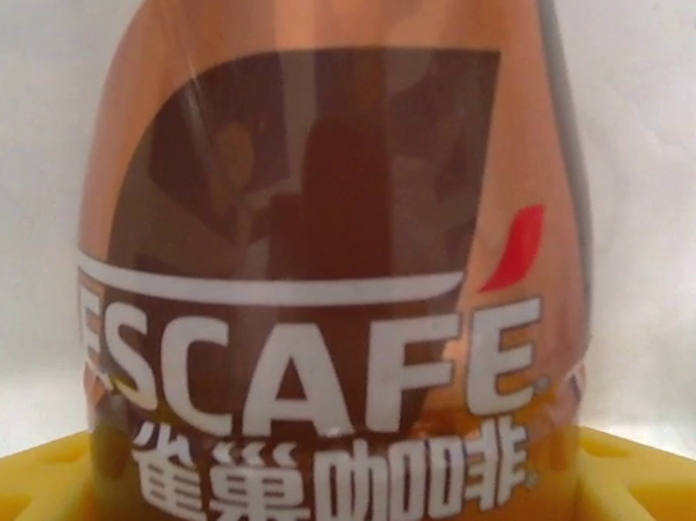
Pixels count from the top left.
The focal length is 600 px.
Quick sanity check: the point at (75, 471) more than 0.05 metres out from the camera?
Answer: Yes
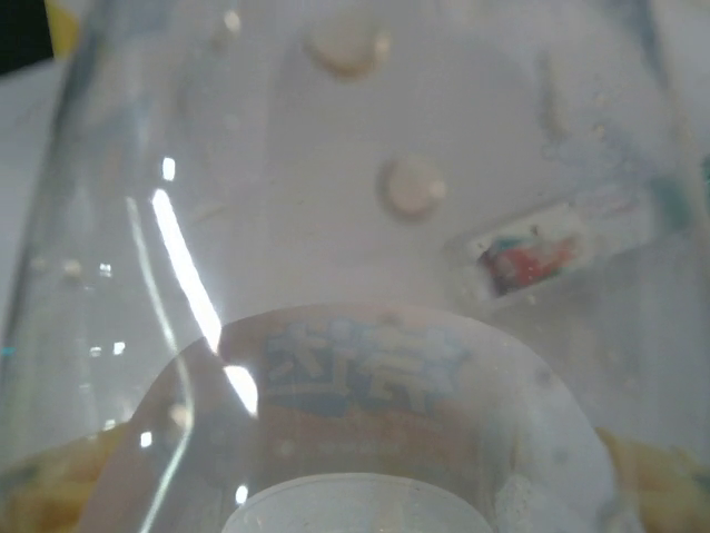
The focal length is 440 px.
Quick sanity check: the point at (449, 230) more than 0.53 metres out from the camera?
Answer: No
